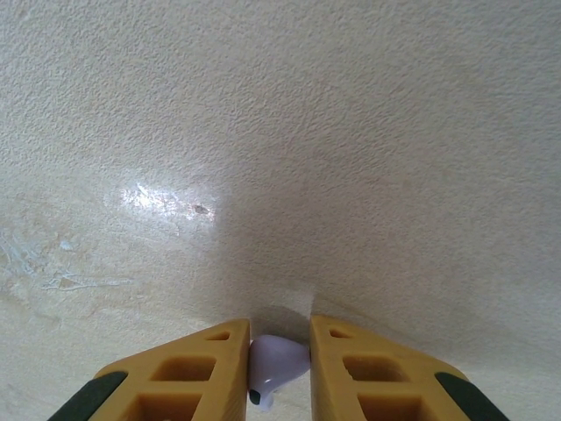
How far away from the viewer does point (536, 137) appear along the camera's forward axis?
6.2 cm

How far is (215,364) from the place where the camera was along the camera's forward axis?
68 millimetres

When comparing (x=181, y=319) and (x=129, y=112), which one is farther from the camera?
(x=181, y=319)

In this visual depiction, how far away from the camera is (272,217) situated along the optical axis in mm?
79

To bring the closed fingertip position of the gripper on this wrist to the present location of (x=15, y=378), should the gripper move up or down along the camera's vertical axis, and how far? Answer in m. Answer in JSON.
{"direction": "down", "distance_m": 0.031}

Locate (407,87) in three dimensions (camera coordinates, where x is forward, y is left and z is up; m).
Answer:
(0.062, -0.023, 0.022)

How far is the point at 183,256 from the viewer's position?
89 mm

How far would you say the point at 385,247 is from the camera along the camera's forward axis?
0.255 feet

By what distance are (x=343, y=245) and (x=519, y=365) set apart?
2.20 inches

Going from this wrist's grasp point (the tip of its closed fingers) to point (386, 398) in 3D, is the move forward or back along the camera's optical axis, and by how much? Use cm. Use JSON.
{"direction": "back", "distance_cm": 3.5}

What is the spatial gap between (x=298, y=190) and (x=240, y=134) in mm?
17

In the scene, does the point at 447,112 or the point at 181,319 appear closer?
the point at 447,112

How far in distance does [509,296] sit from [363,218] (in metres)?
0.039

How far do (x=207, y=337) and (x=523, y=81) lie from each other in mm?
80

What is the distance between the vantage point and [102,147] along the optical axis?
0.259ft

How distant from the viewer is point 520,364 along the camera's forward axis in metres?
0.086

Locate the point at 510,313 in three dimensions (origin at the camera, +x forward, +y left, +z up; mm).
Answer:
(80, -54, -25)

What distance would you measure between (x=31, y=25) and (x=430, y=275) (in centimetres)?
10.0

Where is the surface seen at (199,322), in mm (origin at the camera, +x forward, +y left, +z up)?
(99, 23, -33)

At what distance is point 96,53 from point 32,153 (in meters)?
0.032

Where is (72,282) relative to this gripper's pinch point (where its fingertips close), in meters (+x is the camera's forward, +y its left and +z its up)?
(0.008, 0.062, 0.012)

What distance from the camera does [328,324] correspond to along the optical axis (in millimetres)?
85

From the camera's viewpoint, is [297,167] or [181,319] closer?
[297,167]

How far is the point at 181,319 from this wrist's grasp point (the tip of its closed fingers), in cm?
2.9

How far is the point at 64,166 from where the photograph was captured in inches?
3.28
